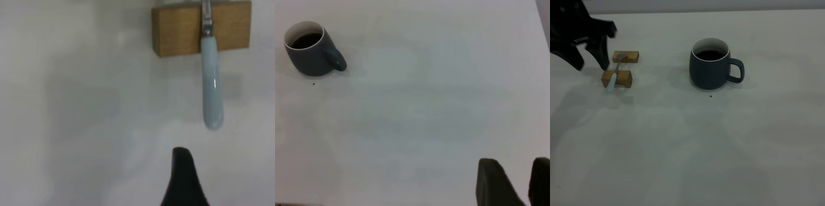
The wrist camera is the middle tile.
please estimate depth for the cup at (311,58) 527 millimeters
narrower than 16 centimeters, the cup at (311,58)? Yes
